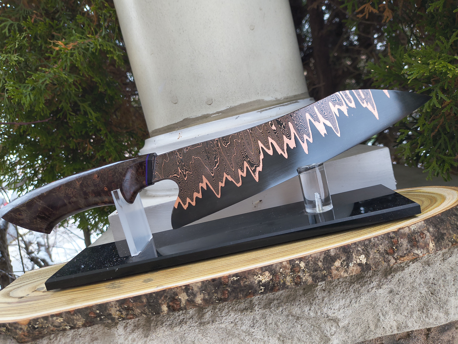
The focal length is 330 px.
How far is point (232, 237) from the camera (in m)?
0.247
